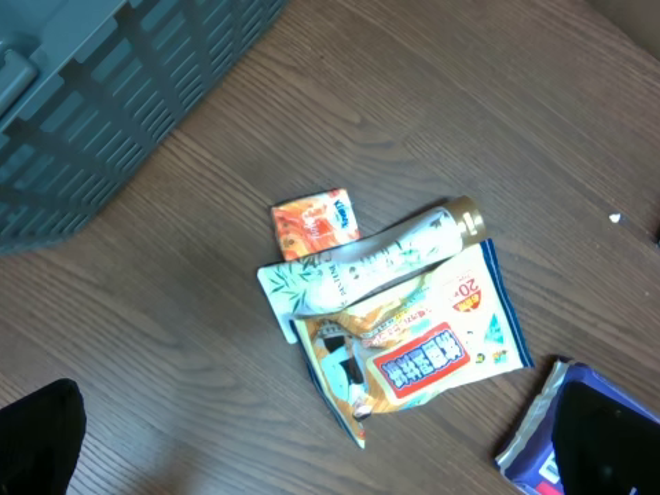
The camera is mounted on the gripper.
Distance of the spot at pixel (x=615, y=385) from the lens?
Answer:
approx. 18.9 inches
What's the depth to the spot at pixel (x=333, y=172)?
Answer:
approx. 17.7 inches
distance from the spot at pixel (x=255, y=349) to the spot at pixel (x=475, y=191)?
Answer:
approx. 10.8 inches
How distant is the spot at pixel (x=333, y=172) from the spot at pixel (x=15, y=209)?
Answer:
approx. 10.8 inches
